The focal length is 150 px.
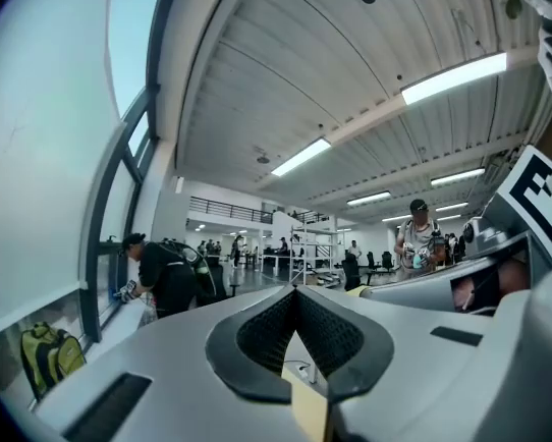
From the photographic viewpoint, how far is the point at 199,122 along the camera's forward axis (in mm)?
1908

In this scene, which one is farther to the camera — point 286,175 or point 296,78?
point 286,175

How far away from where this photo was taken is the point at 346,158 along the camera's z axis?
2.518 m

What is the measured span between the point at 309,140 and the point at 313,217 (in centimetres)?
384.4

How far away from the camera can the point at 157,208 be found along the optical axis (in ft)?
5.746

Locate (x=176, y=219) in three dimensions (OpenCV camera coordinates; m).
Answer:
(-1.311, -0.007, 1.892)

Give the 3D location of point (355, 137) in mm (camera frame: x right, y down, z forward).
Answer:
(1212, -1283, 1981)

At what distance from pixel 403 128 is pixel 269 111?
6.403 ft

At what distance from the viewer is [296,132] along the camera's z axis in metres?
2.039

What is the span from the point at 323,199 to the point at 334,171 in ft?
4.607

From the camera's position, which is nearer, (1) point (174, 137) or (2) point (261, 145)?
(1) point (174, 137)

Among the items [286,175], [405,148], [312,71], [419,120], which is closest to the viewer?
[312,71]

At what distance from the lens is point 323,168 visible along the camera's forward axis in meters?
2.964

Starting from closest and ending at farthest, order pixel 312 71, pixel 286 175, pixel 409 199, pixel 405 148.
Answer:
pixel 312 71 → pixel 405 148 → pixel 286 175 → pixel 409 199

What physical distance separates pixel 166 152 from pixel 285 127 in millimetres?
1726

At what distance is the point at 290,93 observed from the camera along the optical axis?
1407 mm

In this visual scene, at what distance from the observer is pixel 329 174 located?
3.166 m

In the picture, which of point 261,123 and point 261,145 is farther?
point 261,145

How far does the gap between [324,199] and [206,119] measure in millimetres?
3552

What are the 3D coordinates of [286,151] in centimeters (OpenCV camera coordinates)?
(16.7, -120.5, 249.8)

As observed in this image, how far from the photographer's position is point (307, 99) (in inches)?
57.55

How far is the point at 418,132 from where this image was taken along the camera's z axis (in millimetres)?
1546

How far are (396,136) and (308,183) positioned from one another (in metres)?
2.239
